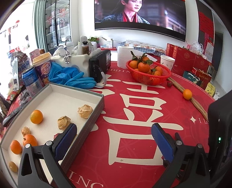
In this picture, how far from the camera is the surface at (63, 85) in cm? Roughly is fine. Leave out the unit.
22
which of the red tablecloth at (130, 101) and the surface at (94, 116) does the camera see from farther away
red tablecloth at (130, 101)
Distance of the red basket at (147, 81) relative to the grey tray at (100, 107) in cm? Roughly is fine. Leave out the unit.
17
